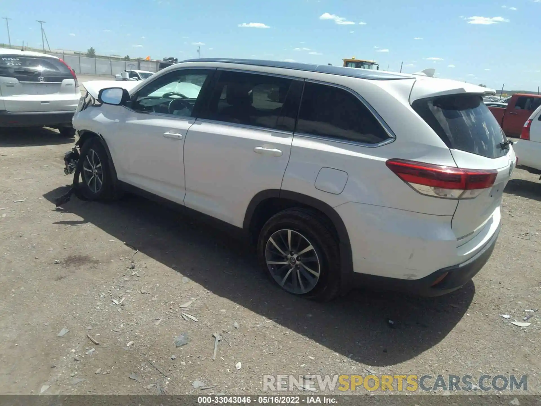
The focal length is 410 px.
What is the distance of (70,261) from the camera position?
3838mm

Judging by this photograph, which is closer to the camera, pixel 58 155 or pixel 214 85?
pixel 214 85

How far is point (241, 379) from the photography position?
2588mm

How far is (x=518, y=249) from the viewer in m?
4.72

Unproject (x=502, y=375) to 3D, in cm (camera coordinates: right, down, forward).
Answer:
(156, 116, 274)

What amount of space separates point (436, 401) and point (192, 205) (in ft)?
8.69

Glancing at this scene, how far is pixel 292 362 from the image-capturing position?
2752 millimetres

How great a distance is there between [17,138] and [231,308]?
762 centimetres

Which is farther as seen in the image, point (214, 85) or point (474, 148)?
point (214, 85)

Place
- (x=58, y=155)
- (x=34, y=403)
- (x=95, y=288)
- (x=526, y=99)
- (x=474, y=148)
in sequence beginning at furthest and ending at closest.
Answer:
(x=526, y=99) > (x=58, y=155) > (x=95, y=288) > (x=474, y=148) > (x=34, y=403)

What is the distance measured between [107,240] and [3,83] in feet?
17.4

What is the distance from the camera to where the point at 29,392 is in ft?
7.84

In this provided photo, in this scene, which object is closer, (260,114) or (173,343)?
(173,343)

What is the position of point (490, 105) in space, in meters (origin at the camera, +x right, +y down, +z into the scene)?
(9.02, -3.99, 16.75)

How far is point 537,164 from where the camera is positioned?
24.5ft

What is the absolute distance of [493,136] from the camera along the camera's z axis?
3.16 meters

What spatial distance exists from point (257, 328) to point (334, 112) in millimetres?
1744

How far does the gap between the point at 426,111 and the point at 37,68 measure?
803 centimetres

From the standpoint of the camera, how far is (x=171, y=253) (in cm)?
412

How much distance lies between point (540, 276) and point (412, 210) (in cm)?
236

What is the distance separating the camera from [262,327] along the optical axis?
122 inches

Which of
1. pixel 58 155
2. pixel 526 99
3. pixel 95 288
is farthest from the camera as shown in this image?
pixel 526 99

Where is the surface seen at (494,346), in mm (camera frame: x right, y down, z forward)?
(1669, 1065, 3041)
